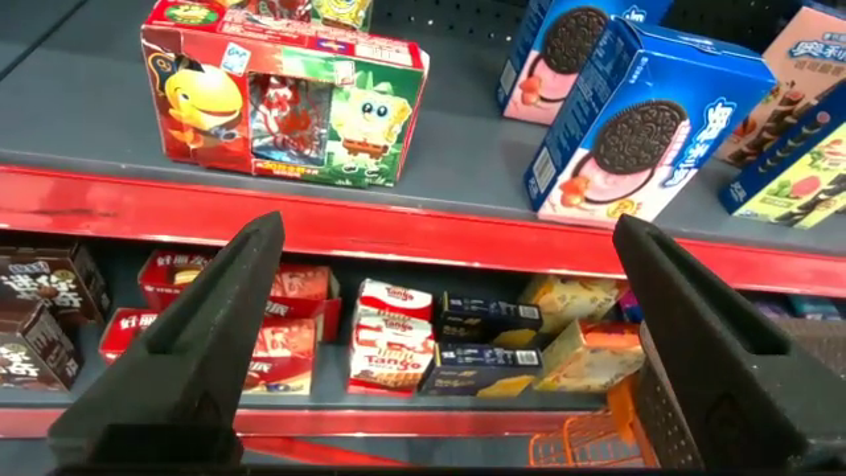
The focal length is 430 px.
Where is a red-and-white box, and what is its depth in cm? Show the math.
Pixel: (391, 348)
Opposite edges: (353, 335), (433, 344)
Apparent size = √((433 - 353)² + (344 - 335)²) = 81 px
Physical size ≈ 10.4 cm
Distance = focal length · physical size / apparent size = 430 · 10.4 / 81 = 55.2 cm
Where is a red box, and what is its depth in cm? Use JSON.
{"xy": [304, 298], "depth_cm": 58.2}
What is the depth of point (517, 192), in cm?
36.5
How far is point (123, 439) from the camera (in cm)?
6.1
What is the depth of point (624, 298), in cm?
70.2
